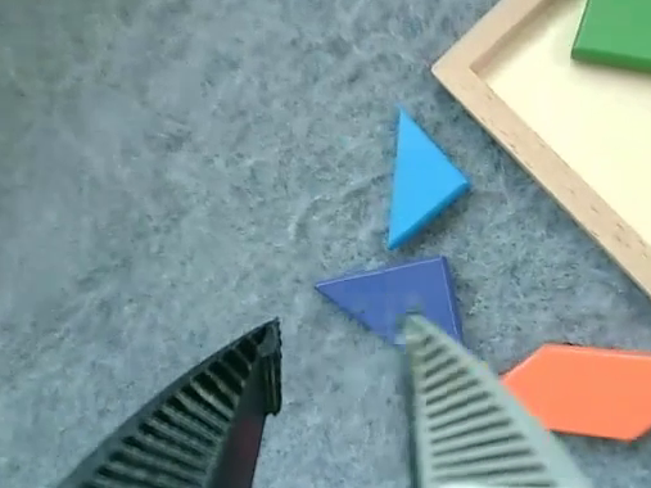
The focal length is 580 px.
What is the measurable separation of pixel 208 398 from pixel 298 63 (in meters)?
0.153

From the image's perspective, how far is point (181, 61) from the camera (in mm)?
240

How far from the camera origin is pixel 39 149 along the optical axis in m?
0.264

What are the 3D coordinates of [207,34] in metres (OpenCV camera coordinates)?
(-0.048, -0.085, 0.236)

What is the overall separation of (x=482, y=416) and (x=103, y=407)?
0.654 feet

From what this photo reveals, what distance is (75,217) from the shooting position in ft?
0.837

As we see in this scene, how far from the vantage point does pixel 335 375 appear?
211 mm

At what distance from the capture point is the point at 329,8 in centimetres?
21.8

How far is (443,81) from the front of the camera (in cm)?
19.4

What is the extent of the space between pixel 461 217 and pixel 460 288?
24 mm

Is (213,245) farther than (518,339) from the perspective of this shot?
Yes

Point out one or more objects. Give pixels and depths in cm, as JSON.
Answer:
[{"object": "light blue triangle", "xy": [421, 183], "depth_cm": 19.4}, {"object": "orange parallelogram", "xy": [610, 388], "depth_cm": 17.1}, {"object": "dark blue triangle", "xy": [399, 294], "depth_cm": 19.4}]

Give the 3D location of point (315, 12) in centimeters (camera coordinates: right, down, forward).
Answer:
(-0.4, -8.7, 22.0)

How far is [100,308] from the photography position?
9.78 inches

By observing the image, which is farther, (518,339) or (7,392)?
(7,392)

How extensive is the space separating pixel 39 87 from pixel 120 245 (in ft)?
0.287

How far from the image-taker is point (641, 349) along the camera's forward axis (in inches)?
7.03

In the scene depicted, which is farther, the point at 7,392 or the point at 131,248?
the point at 7,392
